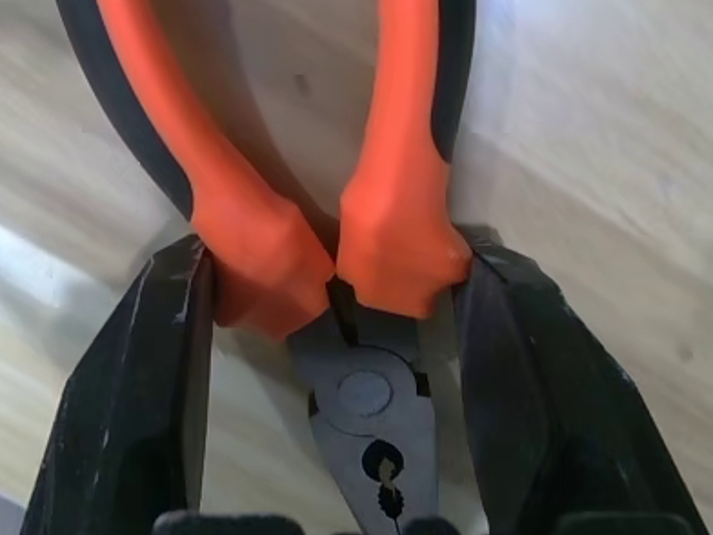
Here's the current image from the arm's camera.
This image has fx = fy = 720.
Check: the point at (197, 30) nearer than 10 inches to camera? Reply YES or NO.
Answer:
YES
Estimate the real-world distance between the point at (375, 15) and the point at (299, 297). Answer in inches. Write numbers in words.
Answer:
Two inches
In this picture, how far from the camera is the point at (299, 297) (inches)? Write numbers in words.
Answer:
Four inches
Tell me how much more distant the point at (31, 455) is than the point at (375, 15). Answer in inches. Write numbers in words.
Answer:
One inch
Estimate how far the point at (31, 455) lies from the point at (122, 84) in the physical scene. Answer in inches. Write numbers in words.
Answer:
Three inches
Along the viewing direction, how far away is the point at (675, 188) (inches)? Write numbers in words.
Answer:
Five inches
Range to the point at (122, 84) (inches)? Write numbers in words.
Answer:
Four inches
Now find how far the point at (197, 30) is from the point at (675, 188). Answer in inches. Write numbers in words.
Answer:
Three inches
